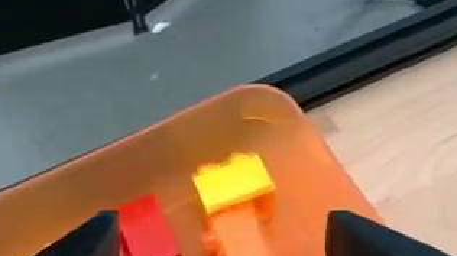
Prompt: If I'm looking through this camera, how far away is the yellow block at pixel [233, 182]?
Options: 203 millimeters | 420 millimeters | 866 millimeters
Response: 203 millimeters

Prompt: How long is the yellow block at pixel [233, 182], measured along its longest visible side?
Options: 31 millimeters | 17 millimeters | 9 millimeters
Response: 31 millimeters

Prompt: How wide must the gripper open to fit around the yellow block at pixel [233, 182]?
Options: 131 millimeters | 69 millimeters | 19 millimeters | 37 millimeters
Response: 19 millimeters

